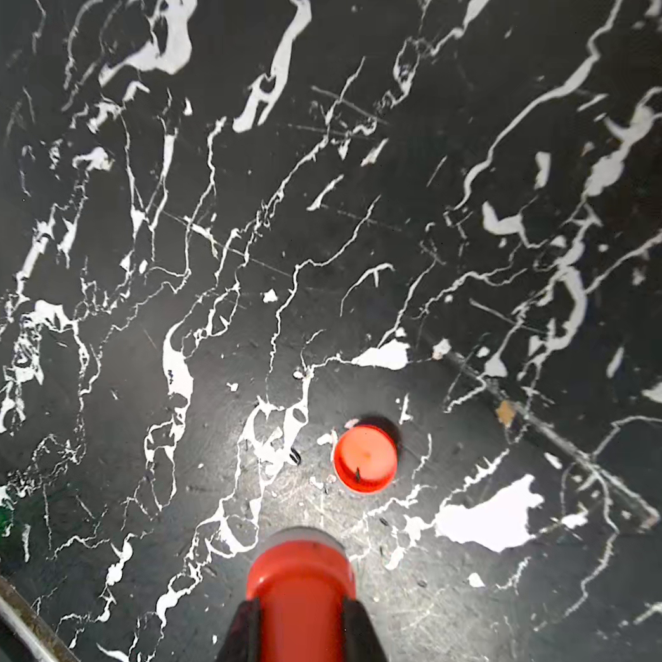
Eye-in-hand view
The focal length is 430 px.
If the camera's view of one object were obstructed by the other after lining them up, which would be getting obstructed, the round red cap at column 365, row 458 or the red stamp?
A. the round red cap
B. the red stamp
A
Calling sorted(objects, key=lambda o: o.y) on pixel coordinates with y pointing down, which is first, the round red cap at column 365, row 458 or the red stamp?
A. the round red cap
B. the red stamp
A
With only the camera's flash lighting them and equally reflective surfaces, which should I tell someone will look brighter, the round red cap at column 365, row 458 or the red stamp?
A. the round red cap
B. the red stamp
B
